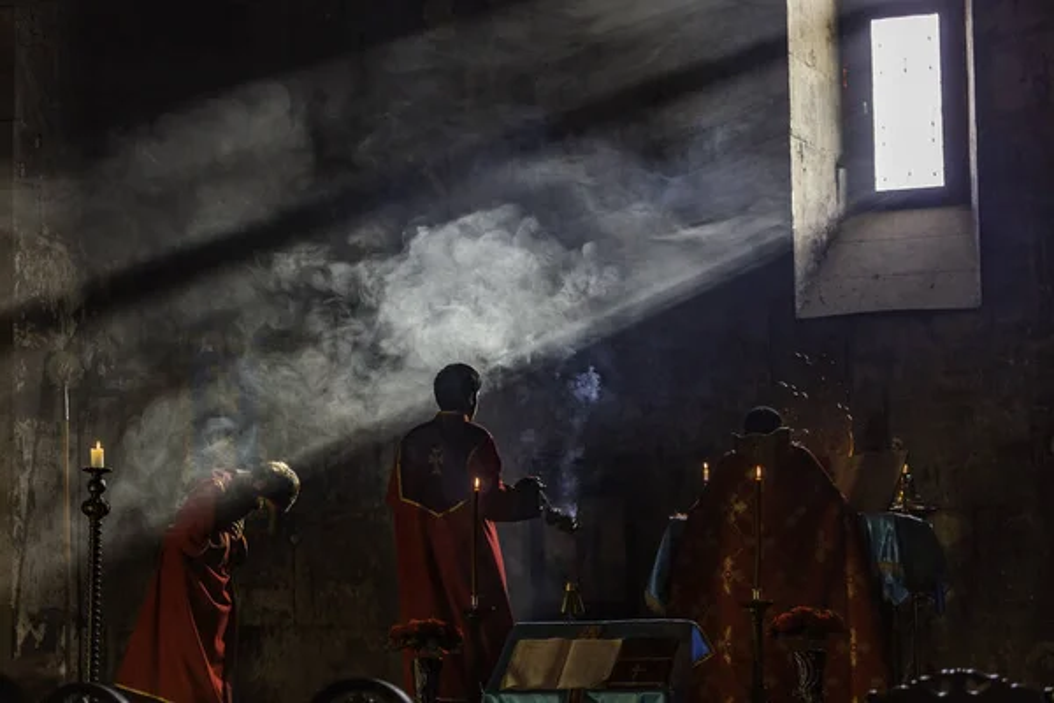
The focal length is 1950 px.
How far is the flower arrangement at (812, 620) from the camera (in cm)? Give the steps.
Endpoints: (771, 622), (844, 625)
Real size: about 27.8 cm
Size in pixels = sqrt((844 - 771)^2 + (625 - 622)^2) = 73 px
Distance from the camera = focal length * real size / size in pixels = 1950 * 27.8 / 73 = 742.6 cm
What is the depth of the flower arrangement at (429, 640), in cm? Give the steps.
Endpoints: (389, 637), (461, 637)
Real size: about 28.0 cm
Size in pixels = 461 - 389 = 72 px
Distance from the camera = focal length * real size / size in pixels = 1950 * 28.0 / 72 = 758.3 cm
